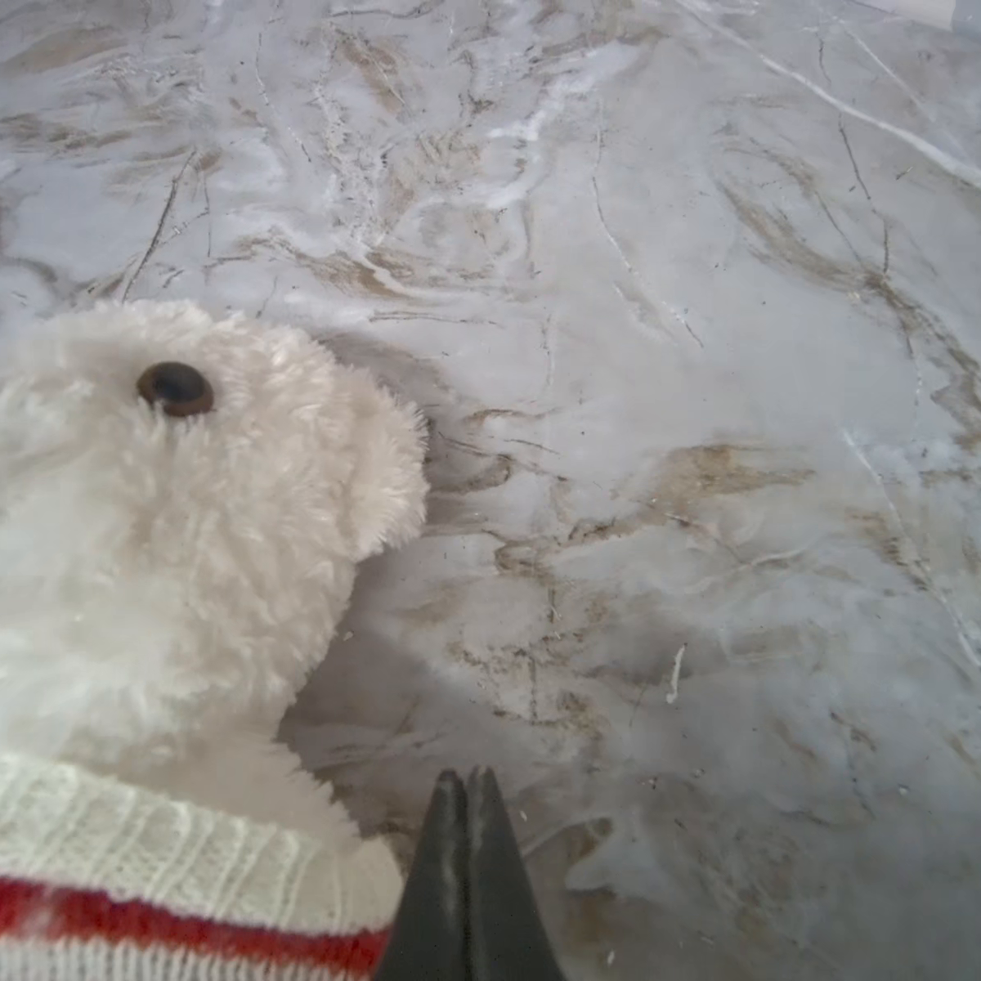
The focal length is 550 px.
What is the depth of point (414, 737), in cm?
17.5
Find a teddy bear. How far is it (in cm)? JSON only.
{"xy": [93, 533], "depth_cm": 11.1}
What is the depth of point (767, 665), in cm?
18.5
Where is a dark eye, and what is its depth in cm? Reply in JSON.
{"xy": [170, 386], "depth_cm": 13.6}
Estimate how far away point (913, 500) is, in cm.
20.8
